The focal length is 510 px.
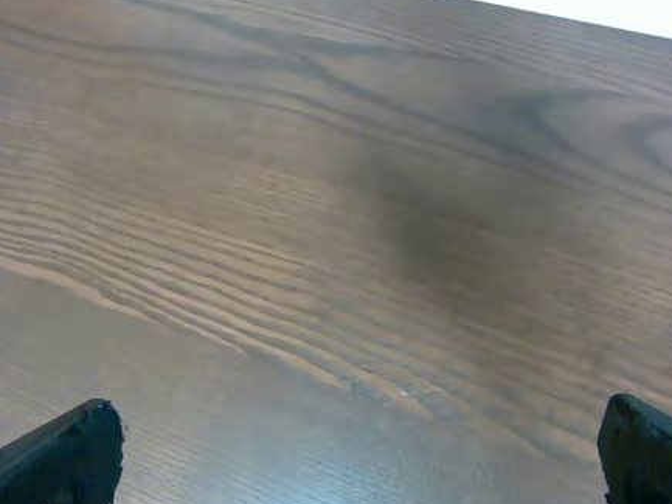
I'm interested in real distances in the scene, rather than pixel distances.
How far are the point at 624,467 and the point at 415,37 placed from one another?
0.42 m

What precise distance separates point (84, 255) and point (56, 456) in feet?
1.18

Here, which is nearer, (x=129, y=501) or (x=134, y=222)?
(x=129, y=501)

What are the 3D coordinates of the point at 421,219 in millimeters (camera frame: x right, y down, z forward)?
(65, -25, 381)

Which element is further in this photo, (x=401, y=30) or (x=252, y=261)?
(x=401, y=30)

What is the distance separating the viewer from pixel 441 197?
384mm

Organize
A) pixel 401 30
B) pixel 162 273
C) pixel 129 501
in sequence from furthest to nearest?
pixel 401 30
pixel 162 273
pixel 129 501

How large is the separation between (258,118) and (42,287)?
0.22 meters

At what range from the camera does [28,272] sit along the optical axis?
404 millimetres

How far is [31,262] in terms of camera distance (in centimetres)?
40.6

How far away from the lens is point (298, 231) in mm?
389

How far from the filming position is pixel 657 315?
34.0 cm

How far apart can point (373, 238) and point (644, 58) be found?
0.891ft

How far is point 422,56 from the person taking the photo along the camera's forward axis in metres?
0.43

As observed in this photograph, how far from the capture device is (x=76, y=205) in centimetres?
41.8

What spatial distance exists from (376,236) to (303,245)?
0.06 metres

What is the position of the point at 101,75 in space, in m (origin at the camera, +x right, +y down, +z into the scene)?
(-0.213, -0.161, 0.459)

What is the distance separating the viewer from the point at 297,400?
349mm

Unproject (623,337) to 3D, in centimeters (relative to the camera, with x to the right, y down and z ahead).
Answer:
(19.6, 5.8, 33.8)

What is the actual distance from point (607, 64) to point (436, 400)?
1.003ft

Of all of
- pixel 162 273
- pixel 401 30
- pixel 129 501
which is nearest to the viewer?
pixel 129 501

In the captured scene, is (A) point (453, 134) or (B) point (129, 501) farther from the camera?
(A) point (453, 134)

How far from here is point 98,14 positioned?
483 mm
